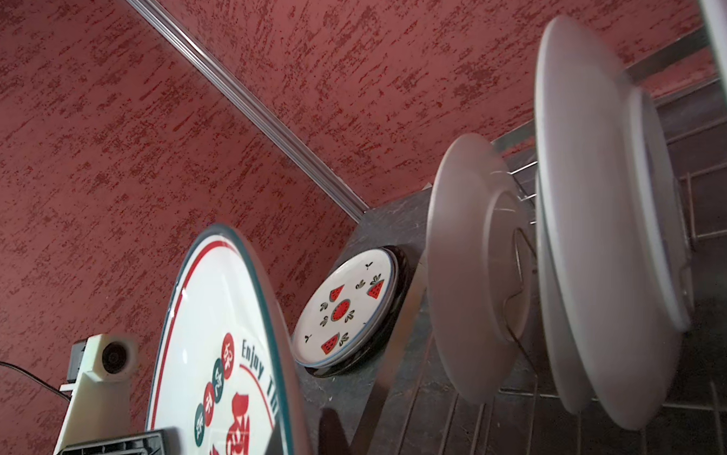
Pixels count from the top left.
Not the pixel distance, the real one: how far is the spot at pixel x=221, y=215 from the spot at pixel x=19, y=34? 49.6 cm
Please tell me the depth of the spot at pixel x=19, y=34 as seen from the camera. 59.0 cm
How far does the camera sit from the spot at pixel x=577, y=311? 14.7 cm
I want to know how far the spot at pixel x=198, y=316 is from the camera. 16.6 cm
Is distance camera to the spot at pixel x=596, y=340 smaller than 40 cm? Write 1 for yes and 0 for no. 1
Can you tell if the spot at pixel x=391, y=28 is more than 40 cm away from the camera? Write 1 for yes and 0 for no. 1
